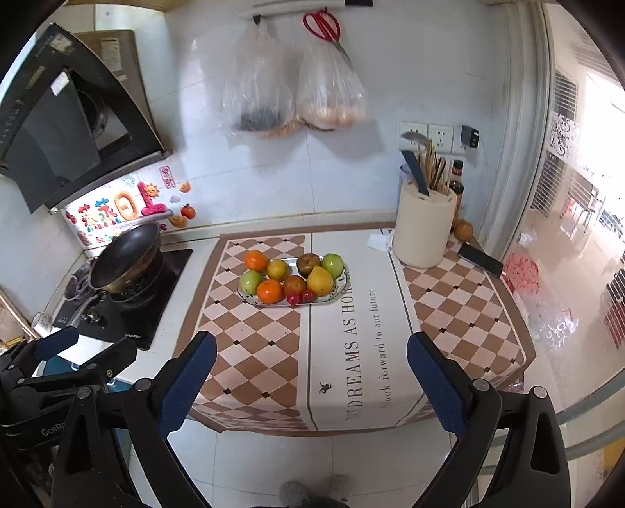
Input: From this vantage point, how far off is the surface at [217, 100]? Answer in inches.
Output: Depth: 20.0 in.
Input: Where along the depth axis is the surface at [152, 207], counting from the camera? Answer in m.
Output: It's roughly 0.741 m from the lens.
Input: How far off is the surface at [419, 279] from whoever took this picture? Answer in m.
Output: The depth is 0.591 m.
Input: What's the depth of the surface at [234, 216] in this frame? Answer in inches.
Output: 31.1 in from the camera.
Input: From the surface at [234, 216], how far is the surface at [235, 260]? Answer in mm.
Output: Roughly 169 mm.
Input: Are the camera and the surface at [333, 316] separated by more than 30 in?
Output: No.
